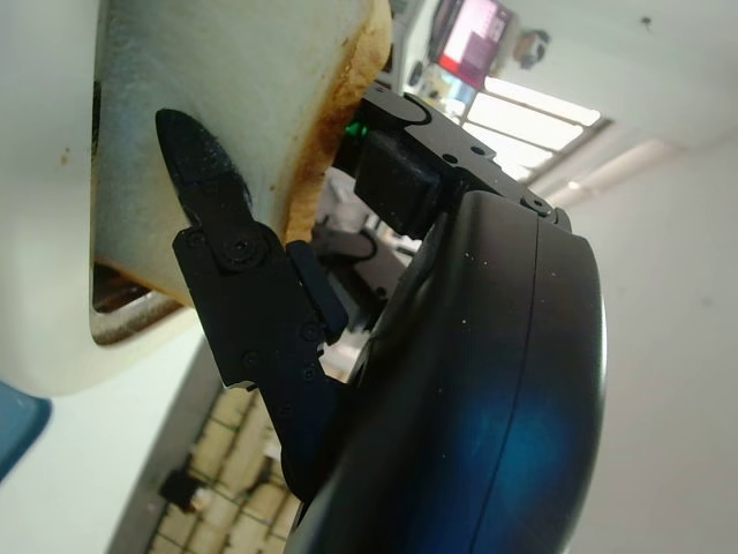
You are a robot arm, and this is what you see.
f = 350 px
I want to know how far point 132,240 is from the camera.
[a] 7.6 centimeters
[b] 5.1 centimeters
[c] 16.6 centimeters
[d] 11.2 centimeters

d

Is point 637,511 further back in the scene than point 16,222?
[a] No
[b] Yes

b

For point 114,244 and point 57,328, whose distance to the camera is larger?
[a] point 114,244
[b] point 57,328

a

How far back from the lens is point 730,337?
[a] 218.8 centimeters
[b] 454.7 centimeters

a

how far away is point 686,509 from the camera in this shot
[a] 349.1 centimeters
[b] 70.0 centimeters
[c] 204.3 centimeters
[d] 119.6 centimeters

c

